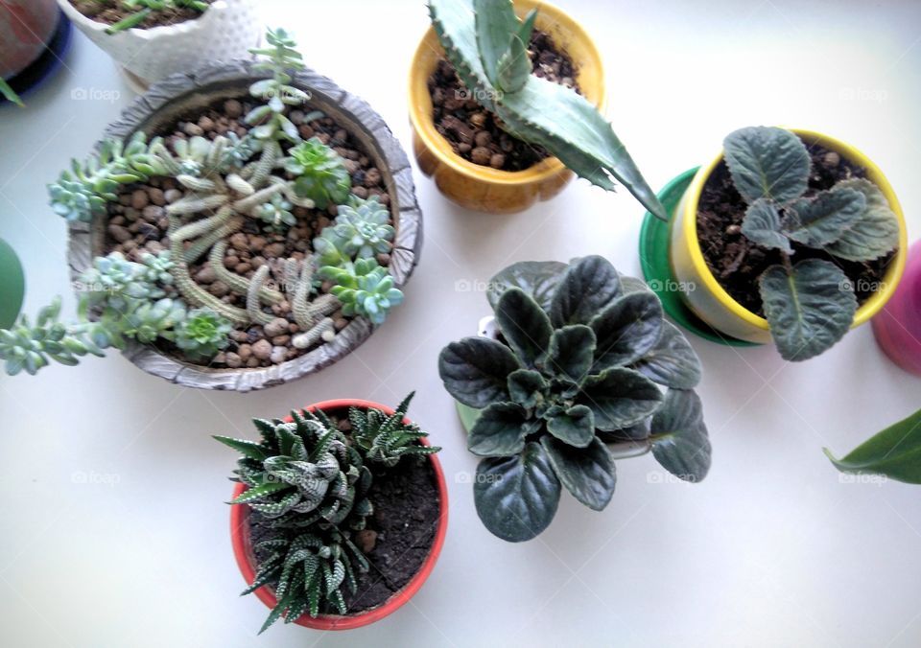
The depth at point <651, 139> is 0.578 meters.
Measured from the camera, the pot drainage saucer at <663, 266> is 0.550 meters away.
Point <782, 288> has a depth from the camera of 0.484 meters.
The estimated depth of the red plastic pot at <365, 615> from the camera is 0.471 meters.
The z-distance from the camera to point <580, 532> is 0.541 meters.
